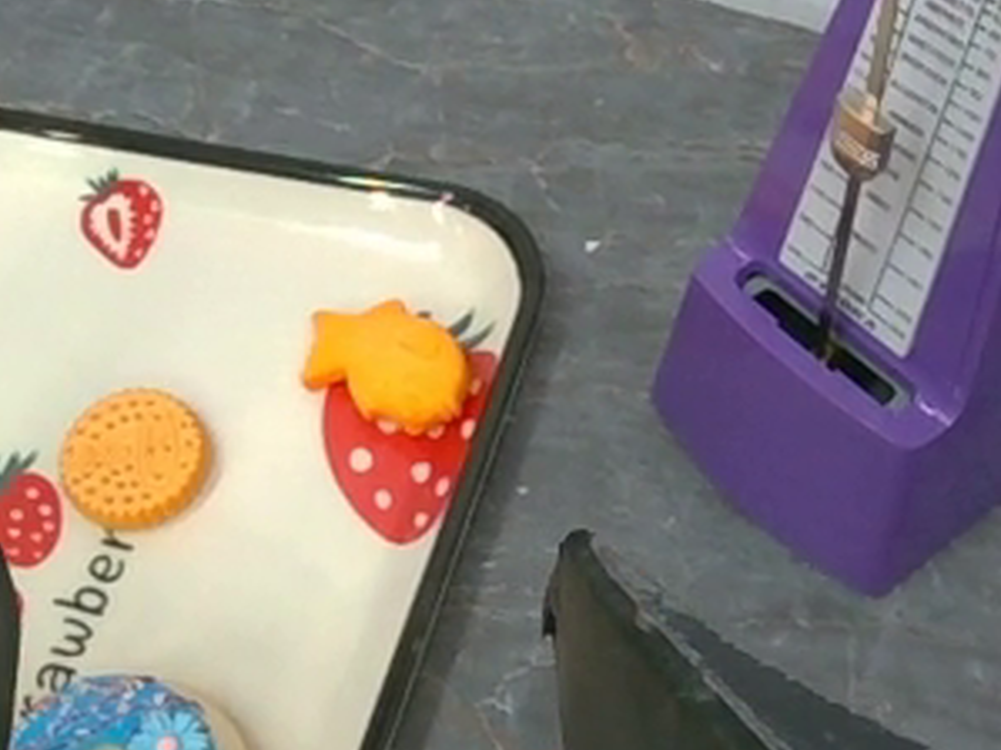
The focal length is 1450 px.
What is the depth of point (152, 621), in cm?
43.4
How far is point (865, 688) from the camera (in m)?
0.390
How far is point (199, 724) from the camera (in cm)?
37.7
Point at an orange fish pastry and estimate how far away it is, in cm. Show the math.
Position in the image: (396, 359)
Edge pixels: (375, 420), (403, 307)
Size in pixels = sqrt((403 - 375)**2 + (420 - 307)**2) = 116 px
Real size ~ 3.8 cm
Depth = focal length * real size / size in pixels = 1450 * 3.8 / 116 = 47.5 cm
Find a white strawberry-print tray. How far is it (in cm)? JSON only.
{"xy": [41, 266], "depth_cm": 51.8}
